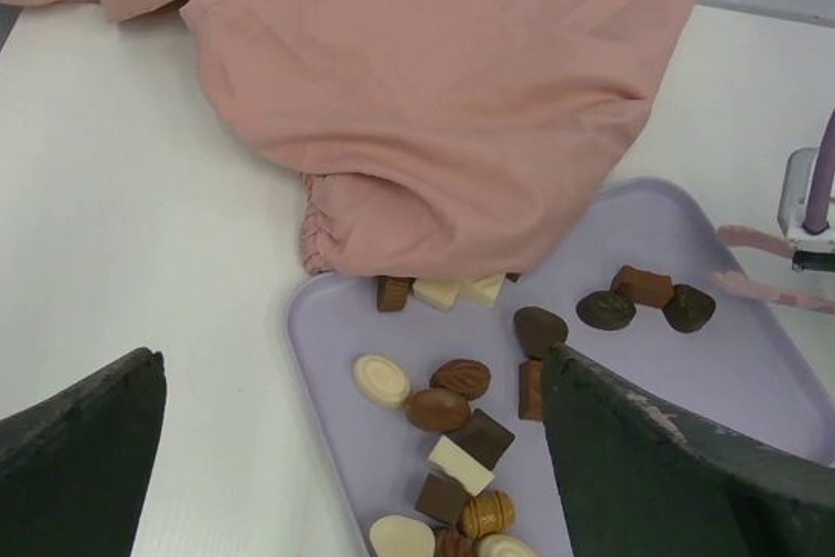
Prompt: Which side of the lilac tray at [731, 373] do I nudge, right or left, so it ends up closer to the middle of the image?
Response: right

Prompt: Laying a cloth over one half of the frame, right or left, which half leaves the part of the lilac tray at [731, 373] uncovered?
Response: left

